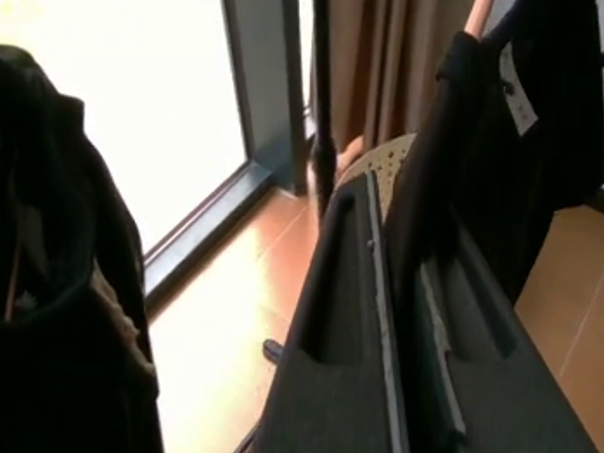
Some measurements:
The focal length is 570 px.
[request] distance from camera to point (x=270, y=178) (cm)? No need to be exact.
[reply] approx. 174 centimeters
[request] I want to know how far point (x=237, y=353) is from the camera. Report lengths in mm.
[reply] approx. 1439 millimeters
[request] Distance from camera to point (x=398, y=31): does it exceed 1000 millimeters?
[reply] yes
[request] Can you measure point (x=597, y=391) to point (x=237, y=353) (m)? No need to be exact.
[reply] approx. 0.87 meters
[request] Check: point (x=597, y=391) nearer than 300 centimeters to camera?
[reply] yes
